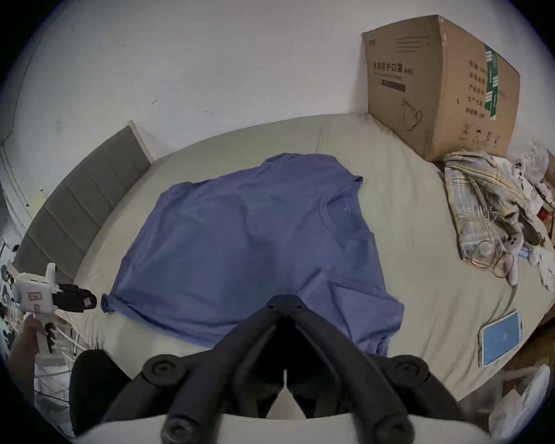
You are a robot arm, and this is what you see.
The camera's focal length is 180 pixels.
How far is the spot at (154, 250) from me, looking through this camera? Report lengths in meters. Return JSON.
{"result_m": 0.385}
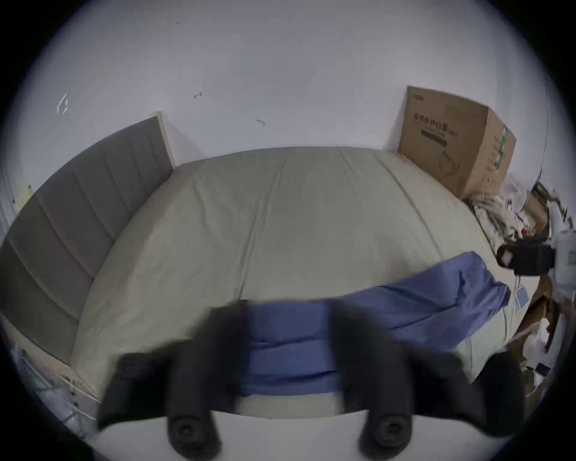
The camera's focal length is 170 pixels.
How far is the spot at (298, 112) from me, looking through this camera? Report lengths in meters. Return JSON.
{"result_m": 0.792}
